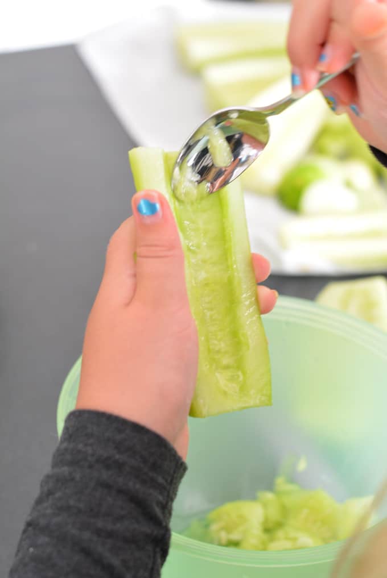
Input: Determine the length of the cut cucumber spear seen at (217,291). Report lengths in cm. Leave out the unit.
Output: 12
Input: Compute the depth of the cut cucumber spear seen at (217,291) in camera coordinates. Report lengths in cm. Leave out the unit.
Output: 47
Input: How much is the width of the metal spoon seen at (236,141), in cm? Leave out the unit.
Output: 3
Input: Can you tell how far the metal spoon seen at (236,141) is from the camera, in cm? Leave out the unit.
Output: 47
